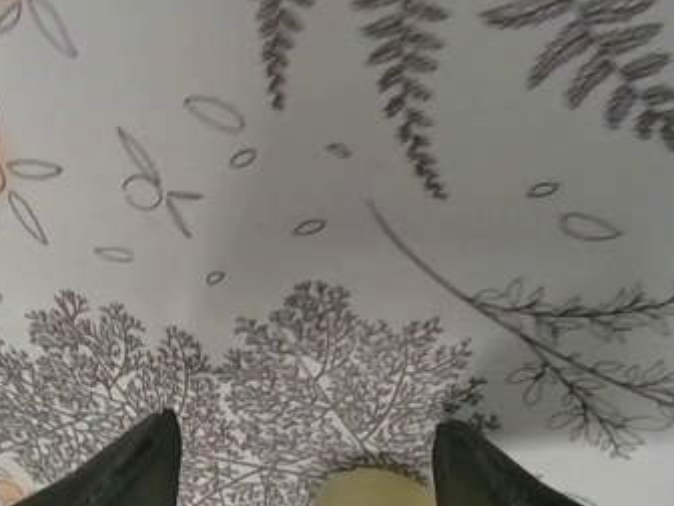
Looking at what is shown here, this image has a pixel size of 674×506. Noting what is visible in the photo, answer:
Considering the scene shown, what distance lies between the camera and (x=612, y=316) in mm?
127

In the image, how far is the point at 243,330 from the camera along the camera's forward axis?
0.146 meters

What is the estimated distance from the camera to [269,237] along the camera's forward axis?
0.441 feet

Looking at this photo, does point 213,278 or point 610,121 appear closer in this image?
point 610,121

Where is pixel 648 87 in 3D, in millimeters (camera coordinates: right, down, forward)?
(42, -22, 109)

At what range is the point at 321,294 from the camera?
0.451ft

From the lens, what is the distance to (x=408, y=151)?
12.1cm

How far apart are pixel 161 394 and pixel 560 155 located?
0.300 feet

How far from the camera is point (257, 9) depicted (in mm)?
116

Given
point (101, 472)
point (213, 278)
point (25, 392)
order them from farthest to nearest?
point (25, 392) > point (213, 278) > point (101, 472)

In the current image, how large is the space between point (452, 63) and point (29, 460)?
0.135 metres

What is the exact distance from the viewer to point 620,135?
0.113m

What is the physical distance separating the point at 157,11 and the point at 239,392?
7.2 cm

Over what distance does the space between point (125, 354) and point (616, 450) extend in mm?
95

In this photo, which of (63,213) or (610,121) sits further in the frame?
(63,213)

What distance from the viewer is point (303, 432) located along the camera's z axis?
15.5 centimetres

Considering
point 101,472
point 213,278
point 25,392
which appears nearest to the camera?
point 101,472

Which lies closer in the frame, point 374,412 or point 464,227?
point 464,227

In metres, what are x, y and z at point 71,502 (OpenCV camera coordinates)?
(-0.033, 0.031, 0.095)

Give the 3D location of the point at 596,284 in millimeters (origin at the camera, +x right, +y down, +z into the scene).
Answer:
(41, 5, 125)

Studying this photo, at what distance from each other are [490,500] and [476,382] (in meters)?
0.041

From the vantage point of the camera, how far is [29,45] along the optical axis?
127 mm

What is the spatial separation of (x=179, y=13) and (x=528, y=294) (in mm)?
69
